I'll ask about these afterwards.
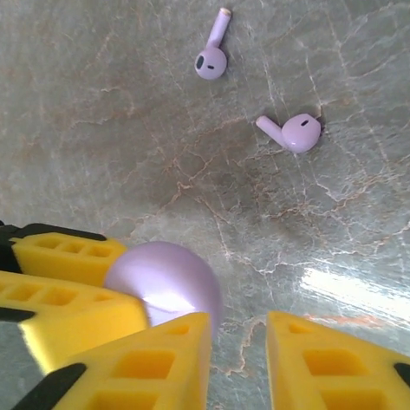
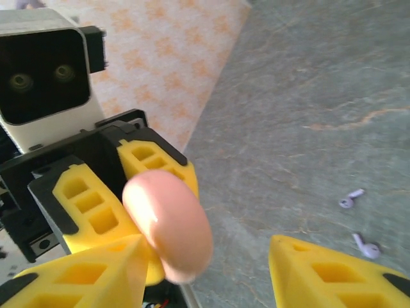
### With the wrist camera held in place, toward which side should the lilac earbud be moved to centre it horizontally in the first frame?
Left

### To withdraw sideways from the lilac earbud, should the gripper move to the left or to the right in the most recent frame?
Left

